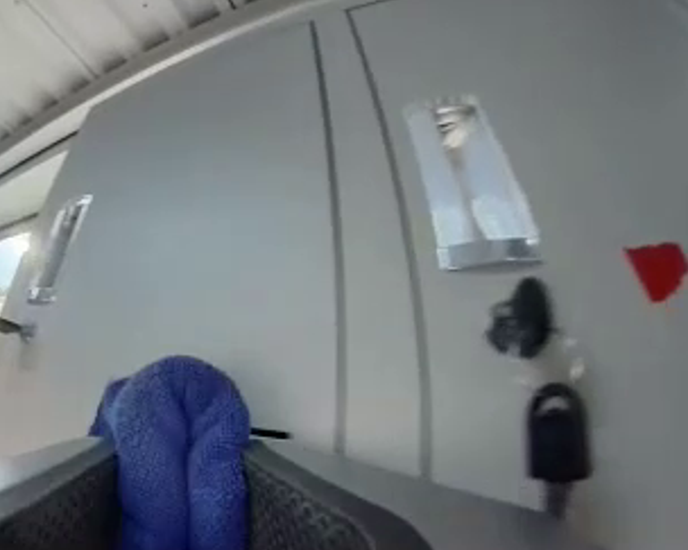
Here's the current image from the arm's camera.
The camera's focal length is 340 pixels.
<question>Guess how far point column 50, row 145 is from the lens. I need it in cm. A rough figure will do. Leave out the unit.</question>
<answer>121</answer>
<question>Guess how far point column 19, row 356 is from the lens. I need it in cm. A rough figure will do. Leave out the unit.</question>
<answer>16</answer>
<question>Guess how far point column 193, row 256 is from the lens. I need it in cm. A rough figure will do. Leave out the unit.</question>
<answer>18</answer>
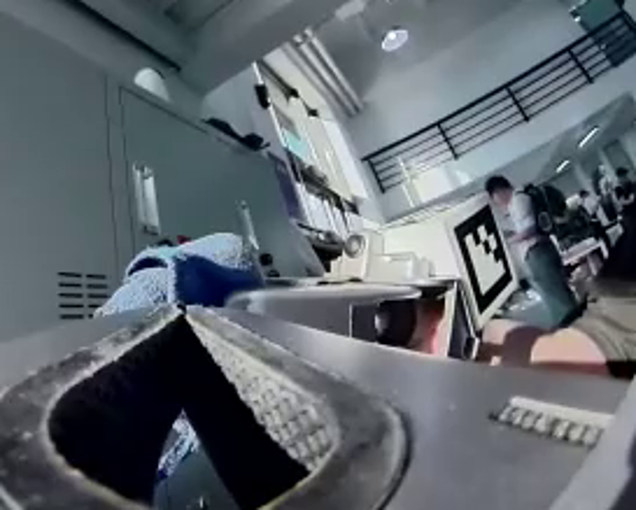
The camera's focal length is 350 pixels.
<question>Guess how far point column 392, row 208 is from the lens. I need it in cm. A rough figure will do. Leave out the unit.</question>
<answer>684</answer>
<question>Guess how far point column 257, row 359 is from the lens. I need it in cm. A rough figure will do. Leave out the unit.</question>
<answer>9</answer>
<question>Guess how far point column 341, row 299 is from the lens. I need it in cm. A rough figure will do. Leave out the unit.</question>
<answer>18</answer>
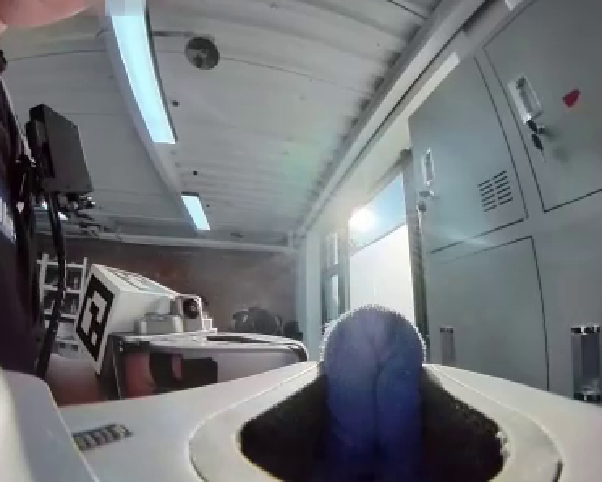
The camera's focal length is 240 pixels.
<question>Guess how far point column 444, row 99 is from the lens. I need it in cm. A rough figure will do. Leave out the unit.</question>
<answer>50</answer>
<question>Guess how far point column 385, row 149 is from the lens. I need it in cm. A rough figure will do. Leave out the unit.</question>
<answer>195</answer>
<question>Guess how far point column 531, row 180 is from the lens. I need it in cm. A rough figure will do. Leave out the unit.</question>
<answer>27</answer>
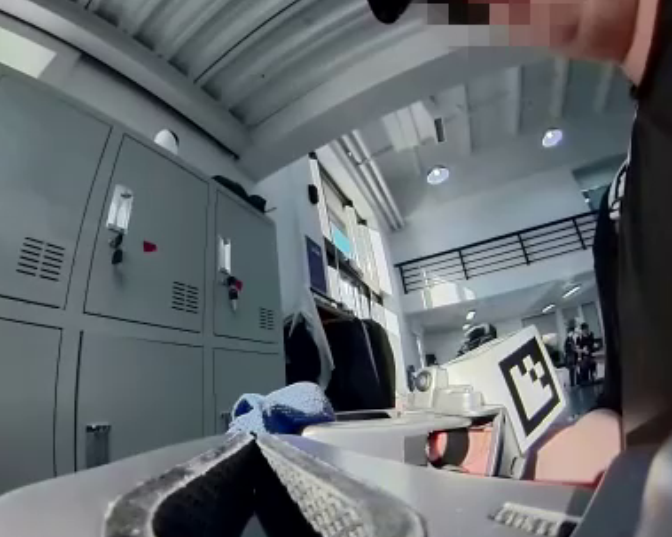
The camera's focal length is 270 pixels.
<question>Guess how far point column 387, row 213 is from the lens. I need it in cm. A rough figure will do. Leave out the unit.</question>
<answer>653</answer>
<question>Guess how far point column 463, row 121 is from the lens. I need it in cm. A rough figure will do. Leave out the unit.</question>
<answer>514</answer>
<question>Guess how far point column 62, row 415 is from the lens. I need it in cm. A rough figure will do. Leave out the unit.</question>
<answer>21</answer>
